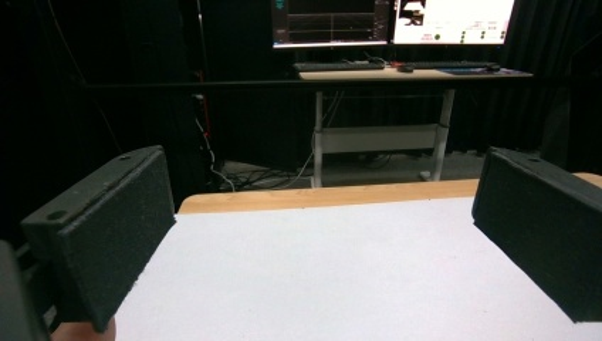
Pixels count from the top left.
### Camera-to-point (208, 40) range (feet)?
6.3 feet.

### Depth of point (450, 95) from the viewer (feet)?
Point (450, 95) sits about 5.7 feet away.

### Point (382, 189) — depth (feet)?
1.8 feet.

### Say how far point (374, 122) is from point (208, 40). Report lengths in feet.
Close to 4.2 feet.

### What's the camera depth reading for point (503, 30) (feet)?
5.2 feet.

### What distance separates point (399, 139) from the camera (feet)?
6.1 feet from the camera.

